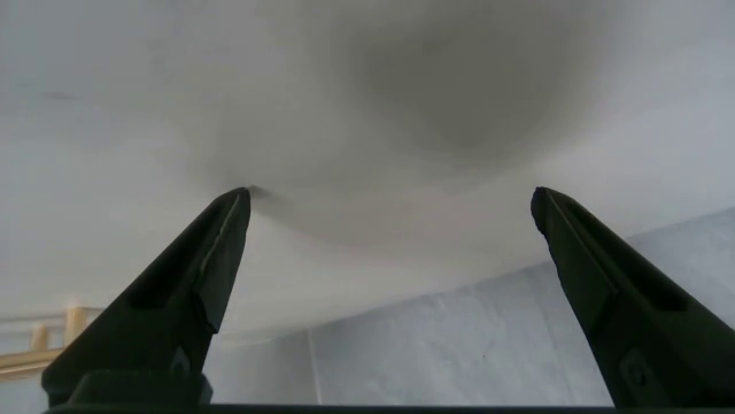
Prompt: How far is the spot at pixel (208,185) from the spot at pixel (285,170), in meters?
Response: 0.027

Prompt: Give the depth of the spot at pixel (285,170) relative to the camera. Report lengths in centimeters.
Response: 13.5

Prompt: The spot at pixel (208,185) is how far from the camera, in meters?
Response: 0.132

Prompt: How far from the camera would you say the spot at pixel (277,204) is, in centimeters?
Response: 15.9

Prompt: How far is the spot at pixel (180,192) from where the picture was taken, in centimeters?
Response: 13.6

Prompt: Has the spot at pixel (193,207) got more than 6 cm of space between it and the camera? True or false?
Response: True.

